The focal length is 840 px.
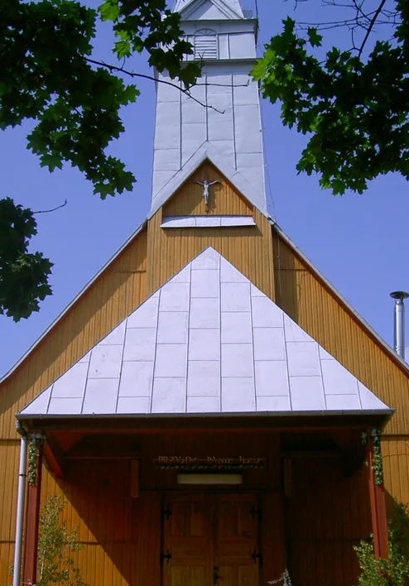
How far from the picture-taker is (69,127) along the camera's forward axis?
23.6 ft

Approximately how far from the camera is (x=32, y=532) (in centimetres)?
1171

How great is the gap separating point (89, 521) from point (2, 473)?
1.85 meters

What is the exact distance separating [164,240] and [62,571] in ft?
23.9

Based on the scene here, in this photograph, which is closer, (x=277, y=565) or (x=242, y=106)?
(x=277, y=565)

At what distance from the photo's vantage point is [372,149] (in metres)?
7.53

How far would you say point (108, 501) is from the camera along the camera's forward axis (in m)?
15.2

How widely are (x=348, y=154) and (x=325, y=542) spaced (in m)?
9.43

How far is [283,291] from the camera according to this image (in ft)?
56.1

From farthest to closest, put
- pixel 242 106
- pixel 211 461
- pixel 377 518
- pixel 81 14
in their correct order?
pixel 242 106 → pixel 211 461 → pixel 377 518 → pixel 81 14

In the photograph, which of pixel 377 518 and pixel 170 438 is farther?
pixel 170 438

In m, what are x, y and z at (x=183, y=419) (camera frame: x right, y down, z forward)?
(-0.31, 1.83, 12.15)

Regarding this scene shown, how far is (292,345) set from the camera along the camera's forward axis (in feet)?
42.6

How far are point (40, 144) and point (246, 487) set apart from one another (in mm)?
9336

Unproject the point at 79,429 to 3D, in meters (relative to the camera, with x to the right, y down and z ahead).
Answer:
(-1.80, 1.98, 12.10)

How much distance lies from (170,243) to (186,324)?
4032mm

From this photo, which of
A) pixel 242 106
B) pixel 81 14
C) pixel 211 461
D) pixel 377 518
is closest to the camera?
pixel 81 14

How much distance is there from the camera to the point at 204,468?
14.7m

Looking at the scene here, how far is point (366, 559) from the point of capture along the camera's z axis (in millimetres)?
11538

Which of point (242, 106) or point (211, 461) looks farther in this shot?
point (242, 106)

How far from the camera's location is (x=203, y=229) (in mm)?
17493

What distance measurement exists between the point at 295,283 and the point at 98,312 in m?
4.03

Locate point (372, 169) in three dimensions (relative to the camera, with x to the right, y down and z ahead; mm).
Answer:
(1512, -1109, 7610)
